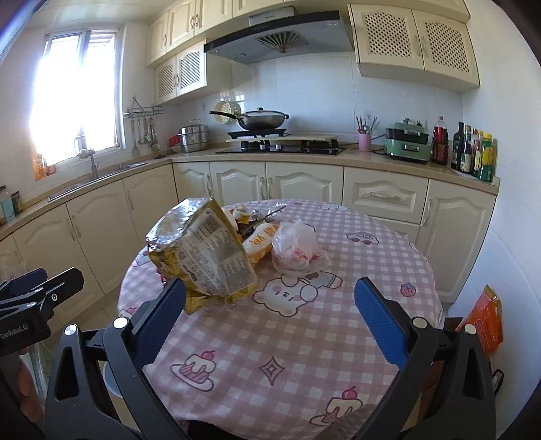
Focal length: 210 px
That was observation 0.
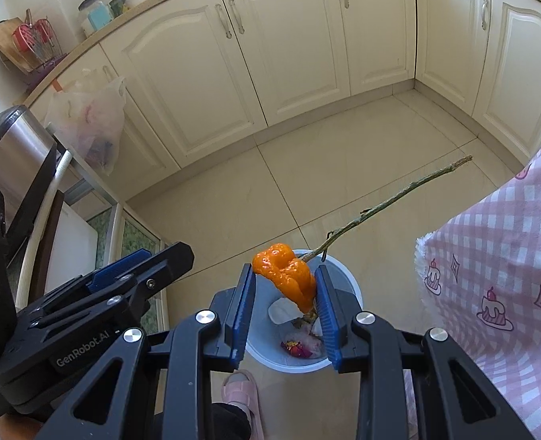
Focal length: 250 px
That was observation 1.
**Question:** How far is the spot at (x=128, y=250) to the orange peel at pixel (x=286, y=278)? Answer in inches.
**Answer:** ~25.4 in

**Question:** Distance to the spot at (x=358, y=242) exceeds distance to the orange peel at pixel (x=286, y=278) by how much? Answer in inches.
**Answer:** ~24.7 in

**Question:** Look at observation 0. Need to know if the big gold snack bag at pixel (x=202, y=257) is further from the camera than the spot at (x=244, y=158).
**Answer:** Nope

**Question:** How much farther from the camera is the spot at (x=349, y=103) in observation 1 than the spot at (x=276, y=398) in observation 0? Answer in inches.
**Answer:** 35.4 in

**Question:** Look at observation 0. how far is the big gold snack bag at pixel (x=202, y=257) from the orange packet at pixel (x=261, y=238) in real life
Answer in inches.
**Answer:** ~4.4 in

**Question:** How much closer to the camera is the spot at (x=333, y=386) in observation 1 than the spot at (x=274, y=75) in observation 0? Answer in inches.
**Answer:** 32.1 in

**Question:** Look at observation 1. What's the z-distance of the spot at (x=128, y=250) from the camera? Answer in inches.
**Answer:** ~23.8 in

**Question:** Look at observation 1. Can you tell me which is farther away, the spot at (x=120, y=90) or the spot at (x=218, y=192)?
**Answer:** The spot at (x=218, y=192)

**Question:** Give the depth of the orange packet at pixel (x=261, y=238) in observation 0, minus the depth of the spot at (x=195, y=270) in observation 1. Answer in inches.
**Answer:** -20.1 in

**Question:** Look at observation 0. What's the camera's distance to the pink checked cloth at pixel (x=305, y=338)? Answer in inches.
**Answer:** ~8.1 in

